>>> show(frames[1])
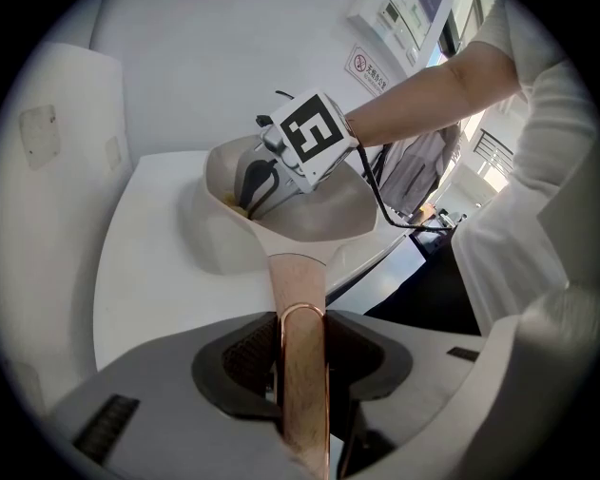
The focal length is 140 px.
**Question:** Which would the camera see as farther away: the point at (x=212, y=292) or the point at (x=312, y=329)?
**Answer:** The point at (x=212, y=292) is further away.

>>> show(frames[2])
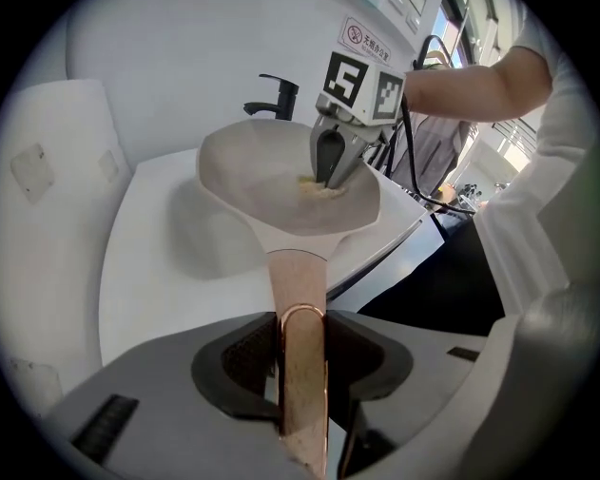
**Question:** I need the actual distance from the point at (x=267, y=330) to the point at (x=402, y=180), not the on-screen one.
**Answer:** My estimate is 99.8 cm.

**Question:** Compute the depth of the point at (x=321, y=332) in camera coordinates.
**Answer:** About 8.3 cm.

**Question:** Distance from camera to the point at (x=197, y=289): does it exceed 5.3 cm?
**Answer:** yes

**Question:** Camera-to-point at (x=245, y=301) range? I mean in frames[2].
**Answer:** Estimated at 14.0 cm.

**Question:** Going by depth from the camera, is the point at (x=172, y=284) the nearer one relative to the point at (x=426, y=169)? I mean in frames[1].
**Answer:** yes

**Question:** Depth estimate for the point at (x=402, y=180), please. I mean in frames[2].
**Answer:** I'd estimate 72.0 cm.

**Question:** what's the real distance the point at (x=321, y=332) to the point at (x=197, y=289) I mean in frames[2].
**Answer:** 13.6 cm

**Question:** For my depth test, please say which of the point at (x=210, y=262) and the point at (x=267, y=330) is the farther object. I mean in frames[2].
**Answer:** That would be the point at (x=210, y=262).

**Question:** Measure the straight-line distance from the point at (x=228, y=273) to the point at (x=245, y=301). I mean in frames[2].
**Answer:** Close to 3.9 cm.

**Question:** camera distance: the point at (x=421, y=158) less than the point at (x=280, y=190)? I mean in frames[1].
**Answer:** no

